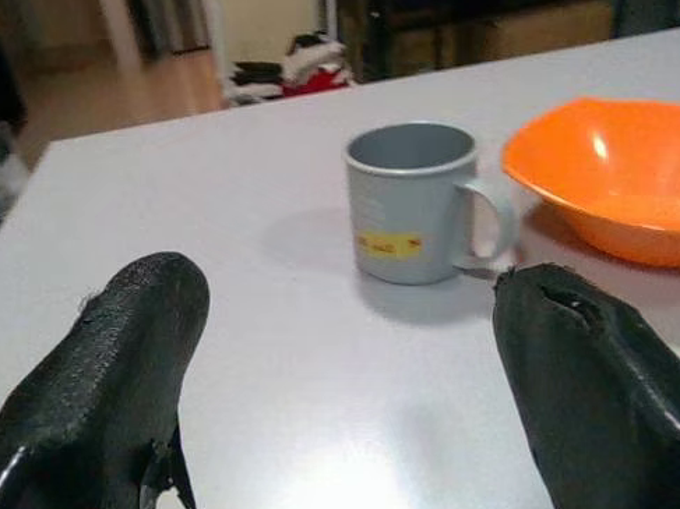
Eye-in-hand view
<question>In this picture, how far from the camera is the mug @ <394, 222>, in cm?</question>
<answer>Approximately 31.5 centimetres</answer>
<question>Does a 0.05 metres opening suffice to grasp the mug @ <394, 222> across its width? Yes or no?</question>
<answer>No</answer>
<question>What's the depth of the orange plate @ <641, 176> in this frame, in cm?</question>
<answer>Approximately 39.6 centimetres</answer>
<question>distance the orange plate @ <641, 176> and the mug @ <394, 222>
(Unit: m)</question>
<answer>Approximately 0.208 metres</answer>
